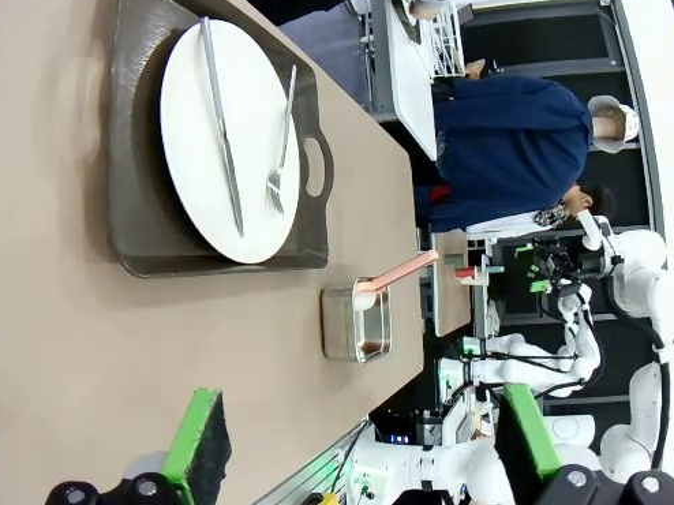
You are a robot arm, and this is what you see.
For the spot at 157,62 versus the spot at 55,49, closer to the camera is the spot at 55,49.
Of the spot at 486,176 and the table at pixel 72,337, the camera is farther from the spot at 486,176.
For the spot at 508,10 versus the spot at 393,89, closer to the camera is the spot at 393,89.
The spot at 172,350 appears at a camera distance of 0.41 meters.
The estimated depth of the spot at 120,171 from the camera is 0.37 meters.
